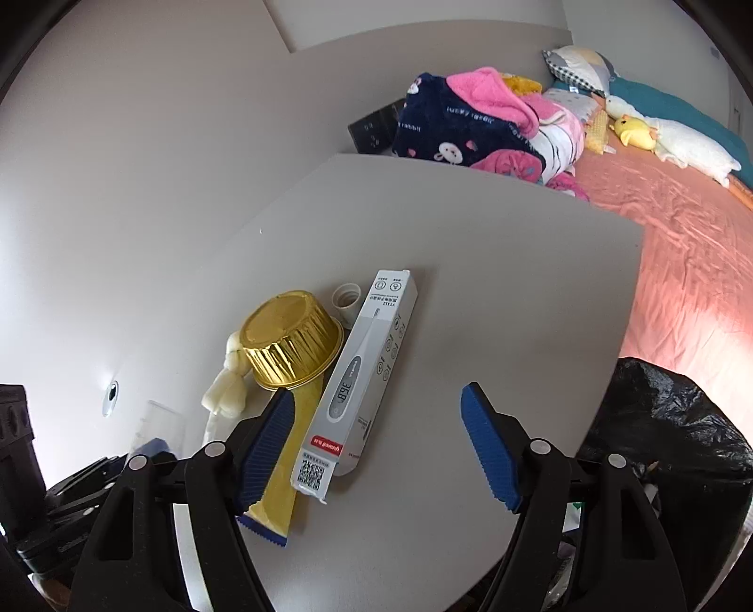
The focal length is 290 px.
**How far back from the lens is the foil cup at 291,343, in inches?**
Approx. 7.1 in.

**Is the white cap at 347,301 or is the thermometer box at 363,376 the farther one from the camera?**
The white cap.

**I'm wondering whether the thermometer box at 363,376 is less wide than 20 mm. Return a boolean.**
False

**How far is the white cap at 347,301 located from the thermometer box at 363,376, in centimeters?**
Approx. 7.2 cm.

